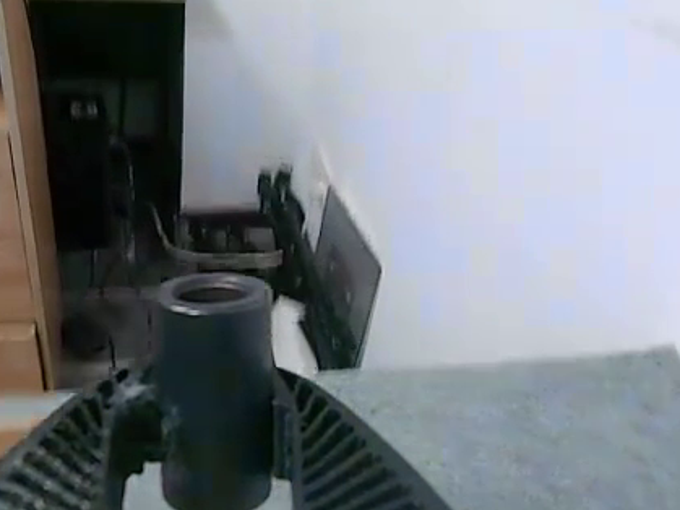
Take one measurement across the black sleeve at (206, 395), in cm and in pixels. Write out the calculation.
Physical size ≈ 1.9 cm
Edge pixels: (158, 395), (273, 395)
Size in the image = 273 - 158 = 115 px
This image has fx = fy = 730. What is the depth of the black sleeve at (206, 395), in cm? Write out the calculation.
Depth = focal length * physical size / size in the image = 730 * 1.9 / 115 = 12.1 cm
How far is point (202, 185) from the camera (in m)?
1.613
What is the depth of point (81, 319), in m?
1.518
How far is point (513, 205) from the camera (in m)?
0.772
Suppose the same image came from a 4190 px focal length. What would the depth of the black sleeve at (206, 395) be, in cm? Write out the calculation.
Depth = focal length * physical size / size in the image = 4190 * 1.9 / 115 = 69.2 cm
